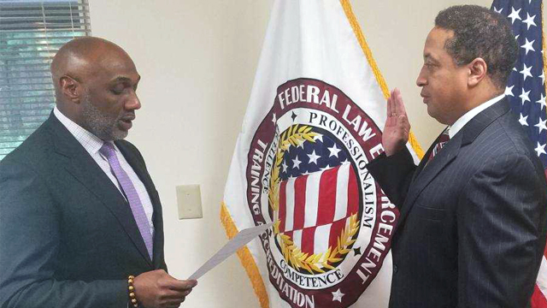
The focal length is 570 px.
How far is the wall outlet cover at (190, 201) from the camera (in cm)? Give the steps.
Edge pixels: (189, 184), (189, 219)
True size ≈ 14.0 cm
Apparent size = 219 − 184 = 35 px
Depth = focal length × true size ÷ apparent size = 570 × 14.0 ÷ 35 = 228.0 cm
